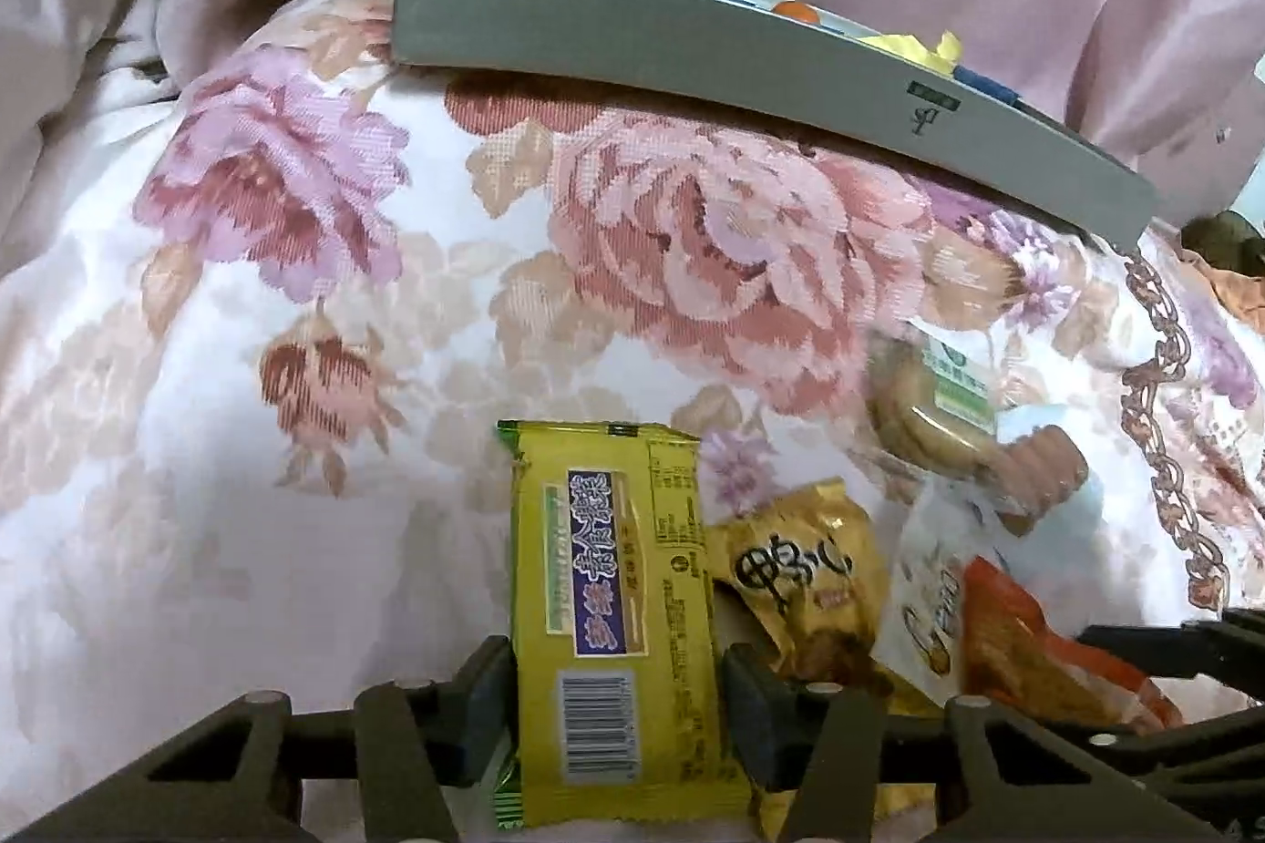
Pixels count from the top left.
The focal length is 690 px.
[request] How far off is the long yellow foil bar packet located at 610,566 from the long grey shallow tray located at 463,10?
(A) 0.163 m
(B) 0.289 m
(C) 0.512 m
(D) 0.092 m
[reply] A
